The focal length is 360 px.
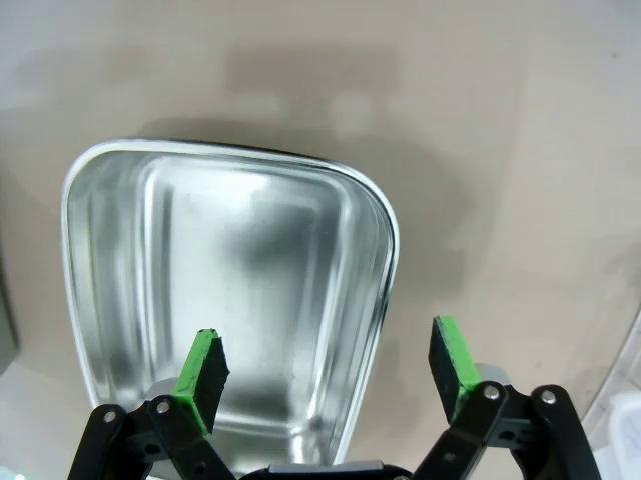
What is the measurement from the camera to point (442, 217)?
0.18 metres

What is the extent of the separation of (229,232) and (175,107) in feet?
0.22

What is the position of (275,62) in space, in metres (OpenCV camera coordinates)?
(-0.020, -0.085, 0.150)

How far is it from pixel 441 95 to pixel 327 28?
0.06m

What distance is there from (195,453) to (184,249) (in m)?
0.12

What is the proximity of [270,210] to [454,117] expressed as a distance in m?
0.10

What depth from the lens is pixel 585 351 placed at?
21.2 centimetres

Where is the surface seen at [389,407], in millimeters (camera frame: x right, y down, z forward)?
(44, 103, 218)

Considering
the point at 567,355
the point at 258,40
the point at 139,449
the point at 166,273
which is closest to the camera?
the point at 139,449

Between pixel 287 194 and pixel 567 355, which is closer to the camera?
pixel 287 194

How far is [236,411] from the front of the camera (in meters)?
0.21

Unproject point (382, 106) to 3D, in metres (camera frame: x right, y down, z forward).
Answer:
(0.028, -0.066, 0.158)

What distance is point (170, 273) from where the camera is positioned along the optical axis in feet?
0.60

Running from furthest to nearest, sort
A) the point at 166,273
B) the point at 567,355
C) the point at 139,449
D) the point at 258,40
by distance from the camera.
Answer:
the point at 567,355 → the point at 166,273 → the point at 258,40 → the point at 139,449

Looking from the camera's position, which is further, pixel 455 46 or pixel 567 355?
pixel 567 355

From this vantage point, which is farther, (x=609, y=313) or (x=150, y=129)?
(x=609, y=313)

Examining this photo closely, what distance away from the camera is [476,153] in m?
0.17

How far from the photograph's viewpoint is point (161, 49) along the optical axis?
0.14 m

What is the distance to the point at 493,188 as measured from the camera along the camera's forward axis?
0.17 metres

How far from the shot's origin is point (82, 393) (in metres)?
0.21

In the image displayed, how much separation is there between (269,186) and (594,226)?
194 millimetres

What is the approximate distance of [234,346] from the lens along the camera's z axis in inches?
7.79

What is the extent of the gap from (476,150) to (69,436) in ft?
1.22
